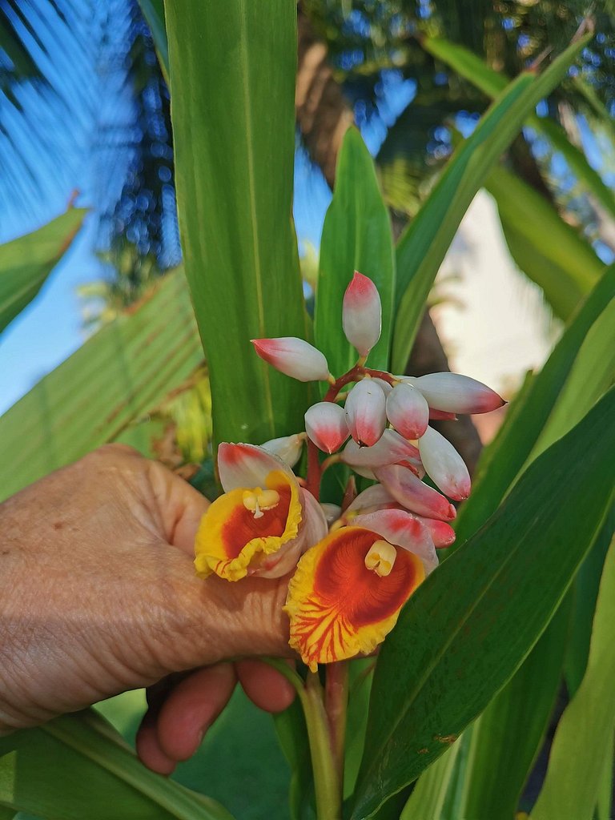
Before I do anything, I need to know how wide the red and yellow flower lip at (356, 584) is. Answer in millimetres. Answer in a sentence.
A gripper closing on the red and yellow flower lip at (356, 584) needs an opening of about 41 mm.

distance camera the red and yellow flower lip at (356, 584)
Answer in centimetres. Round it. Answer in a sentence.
The red and yellow flower lip at (356, 584) is at a depth of 37 cm.

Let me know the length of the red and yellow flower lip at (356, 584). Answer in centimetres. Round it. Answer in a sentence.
The overall length of the red and yellow flower lip at (356, 584) works out to 7 cm.

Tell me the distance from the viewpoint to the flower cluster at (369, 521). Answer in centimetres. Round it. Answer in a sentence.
Seen from the camera, the flower cluster at (369, 521) lies at a depth of 36 cm.

